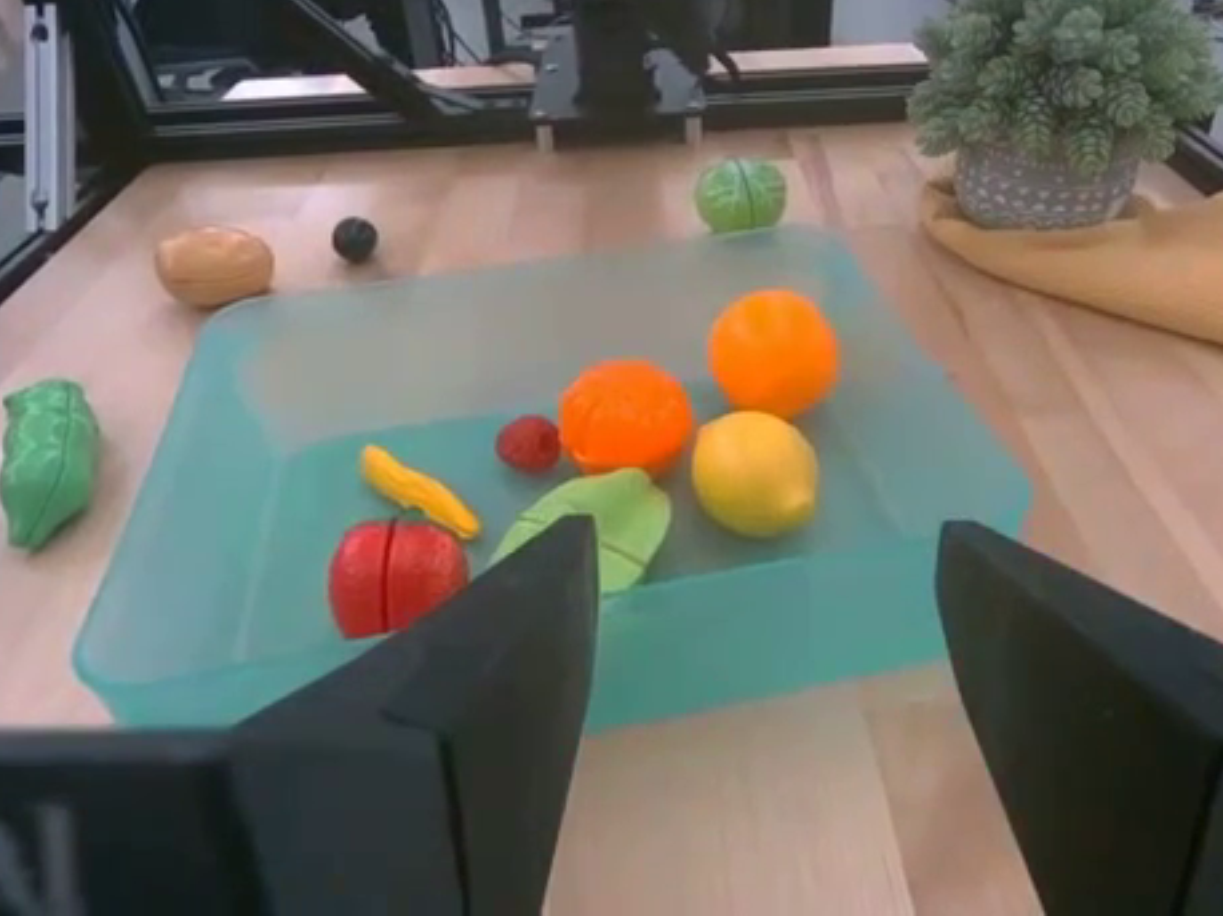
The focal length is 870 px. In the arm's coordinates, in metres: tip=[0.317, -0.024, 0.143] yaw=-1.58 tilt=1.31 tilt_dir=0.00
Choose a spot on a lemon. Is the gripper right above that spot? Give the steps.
Lemon: pixel (757, 474)
Where the gripper would land: below the picture
Offset right in the picture ≈ 0.011 m
Offset up in the picture ≈ 0.155 m
Picture right, in the arm's axes = (cos(yaw), sin(yaw)) = (cos(-1.58), sin(-1.58)) = (-0.009, -1.000)
Picture up, in the arm's axes = (-sin(yaw), cos(yaw)) = (1.000, -0.009)
Move = offset right * picture right + offset up * picture up = 0.011 * (-0.009, -1.000) + 0.155 * (1.000, -0.009) = (0.155, -0.012) m
Target = tip + move = (0.317, -0.024) + (0.155, -0.012) = (0.472, -0.036) m
Distance to move = sqrt(0.155^2 + (-0.012)^2) = 0.155 m
Lined up (within 0.02 m)? 0.155 >= 0.02, so no
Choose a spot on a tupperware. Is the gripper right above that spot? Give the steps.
Tupperware: pixel (182, 530)
Where the gripper would land: below the picture
Offset right in the picture ≈ -0.167 m
Offset up in the picture ≈ 0.117 m
Picture right, in the arm's axes = (cos(yaw), sin(yaw)) = (cos(-1.58), sin(-1.58)) = (-0.009, -1.000)
Picture up, in the arm's axes = (-sin(yaw), cos(yaw)) = (1.000, -0.009)
Move = offset right * picture right + offset up * picture up = -0.167 * (-0.009, -1.000) + 0.117 * (1.000, -0.009) = (0.119, 0.166) m
Target = tip + move = (0.317, -0.024) + (0.119, 0.166) = (0.436, 0.142) m
Distance to move = sqrt(0.119^2 + 0.166^2) = 0.204 m
Lined up (within 0.02 m)? 0.204 >= 0.02, so no
